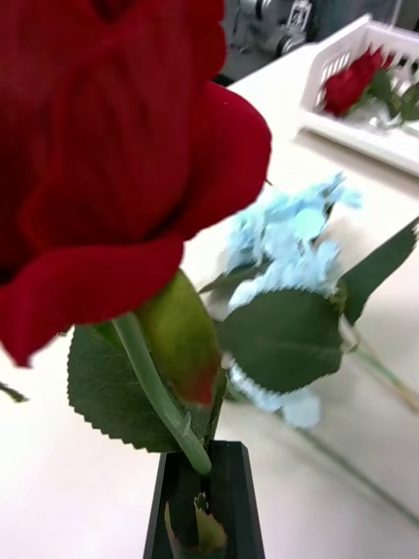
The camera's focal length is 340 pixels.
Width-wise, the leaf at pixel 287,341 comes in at 0.091 metres.
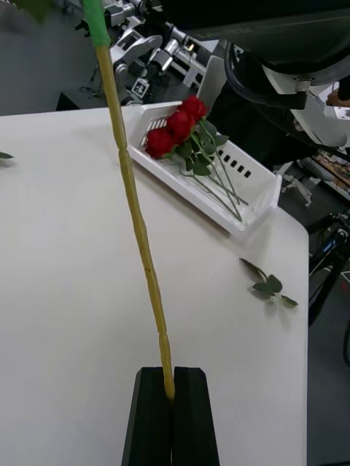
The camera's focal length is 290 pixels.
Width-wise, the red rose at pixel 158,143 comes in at 0.072 metres.
